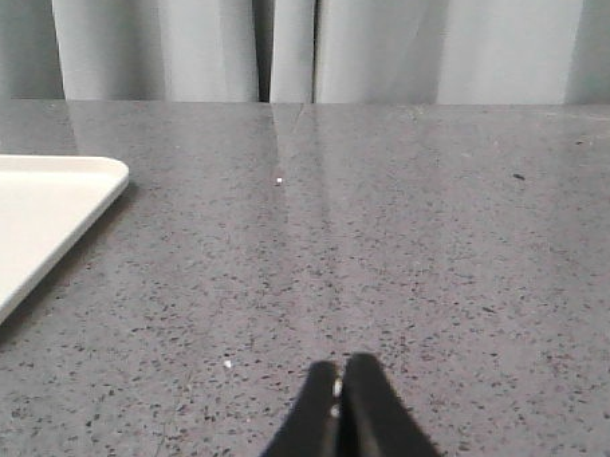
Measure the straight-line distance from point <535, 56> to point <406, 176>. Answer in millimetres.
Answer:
243
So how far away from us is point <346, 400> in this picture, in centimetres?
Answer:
9.6
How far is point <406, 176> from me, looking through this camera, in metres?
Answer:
0.450
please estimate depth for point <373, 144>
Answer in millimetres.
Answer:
512
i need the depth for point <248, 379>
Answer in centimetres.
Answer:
25.5
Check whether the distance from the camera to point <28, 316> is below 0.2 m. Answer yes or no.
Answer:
no
